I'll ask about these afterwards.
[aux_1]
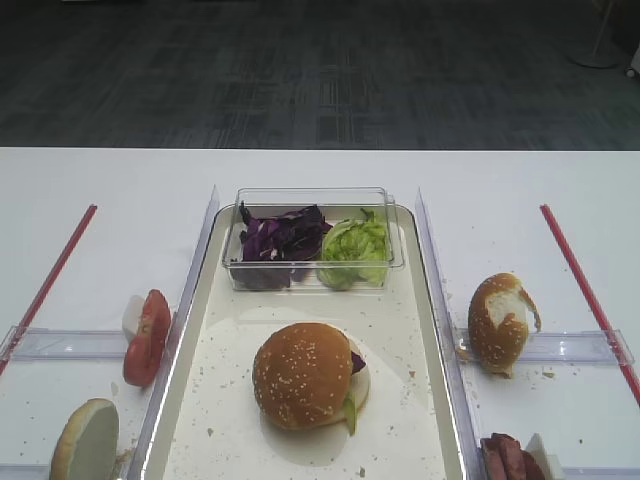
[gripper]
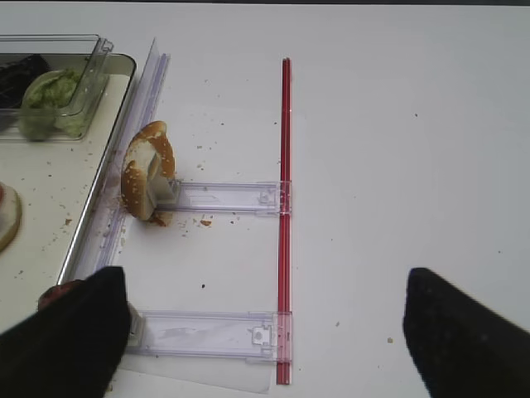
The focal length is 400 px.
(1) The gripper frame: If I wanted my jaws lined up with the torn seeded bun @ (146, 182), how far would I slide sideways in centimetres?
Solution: 9.9cm to the left
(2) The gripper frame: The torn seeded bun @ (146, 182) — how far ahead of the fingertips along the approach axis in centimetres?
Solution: 21.8cm
